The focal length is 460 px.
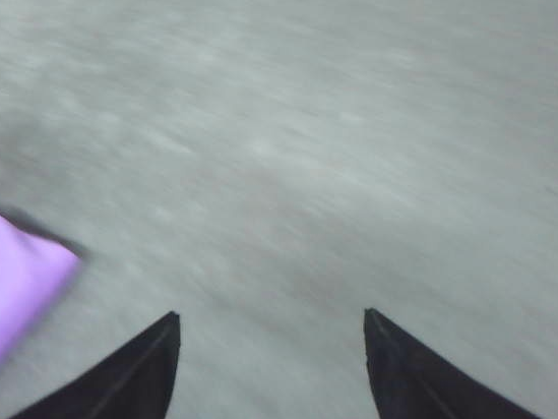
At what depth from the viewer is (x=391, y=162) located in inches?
16.05

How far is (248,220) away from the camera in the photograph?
378mm

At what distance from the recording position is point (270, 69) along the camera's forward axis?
452mm

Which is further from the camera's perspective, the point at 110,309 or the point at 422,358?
the point at 110,309

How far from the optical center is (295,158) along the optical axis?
16.03 inches

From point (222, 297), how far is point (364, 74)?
10.10 inches

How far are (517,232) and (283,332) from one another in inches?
8.22

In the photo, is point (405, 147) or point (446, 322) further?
point (405, 147)

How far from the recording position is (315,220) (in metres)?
0.380

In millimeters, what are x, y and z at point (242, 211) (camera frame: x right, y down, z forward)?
(-31, 1, 382)

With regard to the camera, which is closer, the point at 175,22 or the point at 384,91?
the point at 384,91

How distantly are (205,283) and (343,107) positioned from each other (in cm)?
20.8

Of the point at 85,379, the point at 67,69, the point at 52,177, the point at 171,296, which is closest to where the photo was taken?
the point at 85,379

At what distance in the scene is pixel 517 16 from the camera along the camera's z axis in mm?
492

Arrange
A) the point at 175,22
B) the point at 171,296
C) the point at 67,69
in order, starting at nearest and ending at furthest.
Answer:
the point at 171,296, the point at 67,69, the point at 175,22

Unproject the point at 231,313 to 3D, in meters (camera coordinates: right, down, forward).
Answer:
(-0.036, 0.078, 0.343)

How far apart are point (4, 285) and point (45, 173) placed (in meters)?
0.103

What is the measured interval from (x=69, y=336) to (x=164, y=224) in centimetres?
10.8

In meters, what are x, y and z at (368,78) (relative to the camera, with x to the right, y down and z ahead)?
(0.086, -0.126, 0.450)

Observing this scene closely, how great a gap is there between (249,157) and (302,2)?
0.202 m

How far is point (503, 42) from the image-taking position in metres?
0.475

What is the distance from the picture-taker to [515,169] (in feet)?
1.337

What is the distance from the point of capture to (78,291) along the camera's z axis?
348 millimetres
